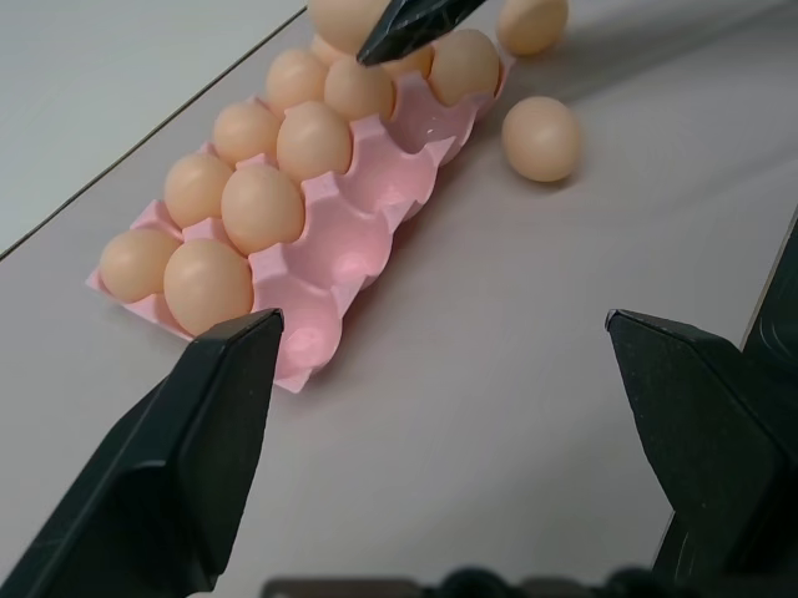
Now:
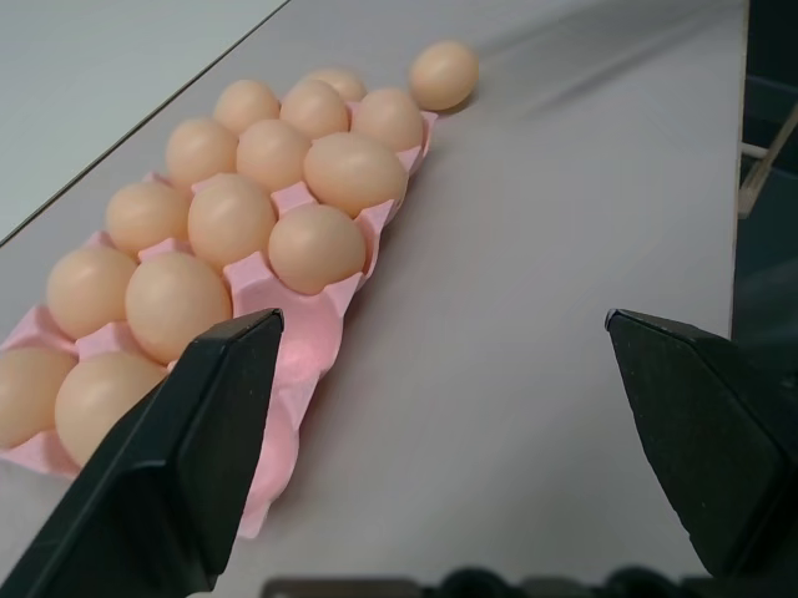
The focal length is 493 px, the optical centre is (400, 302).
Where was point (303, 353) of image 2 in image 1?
[358, 263]
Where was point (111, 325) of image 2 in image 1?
[209, 220]
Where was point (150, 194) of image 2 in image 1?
[249, 115]
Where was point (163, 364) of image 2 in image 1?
[244, 255]
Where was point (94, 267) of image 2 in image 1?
[200, 171]
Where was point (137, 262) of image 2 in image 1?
[233, 169]
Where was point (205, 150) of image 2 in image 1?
[298, 79]
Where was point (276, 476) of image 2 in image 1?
[320, 354]
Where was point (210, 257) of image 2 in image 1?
[291, 172]
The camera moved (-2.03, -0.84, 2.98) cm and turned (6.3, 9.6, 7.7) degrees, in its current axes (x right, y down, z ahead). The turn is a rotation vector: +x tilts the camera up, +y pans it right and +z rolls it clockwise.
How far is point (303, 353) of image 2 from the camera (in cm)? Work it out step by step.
Match in image 1: (358, 263)
Lens distortion: small
Corrected for the turn = (358, 263) rotated by (-6.3, -9.6, -7.7) degrees = (272, 329)
Shift in x = 272 - 303 = -31 px
Pixels from centre = 272 - 400 = -128 px
Depth = (focal length × move right - pixels from centre × move ahead) / shift = (493 × (-2.03) - (-128) × 2.98) / (-31) = (-1000.79 - (-381.44)) / (-31) = -619.35 / (-31) = 20.0 cm
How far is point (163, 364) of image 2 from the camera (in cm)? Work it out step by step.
Match in image 1: (244, 255)
Lens distortion: small
Corrected for the turn = (244, 255) rotated by (-6.3, -9.6, -7.7) degrees = (146, 337)
Shift in y = 337 - 364 = -27 px
Pixels from centre = 337 - 302 = 35 px
Depth = (focal length × move down - pixels from centre × move ahead) / shift = (493 × (-0.84) - 35 × 2.98) / (-27) = (-414.12 - 104.3) / (-27) = -518.42 / (-27) = 19.2 cm
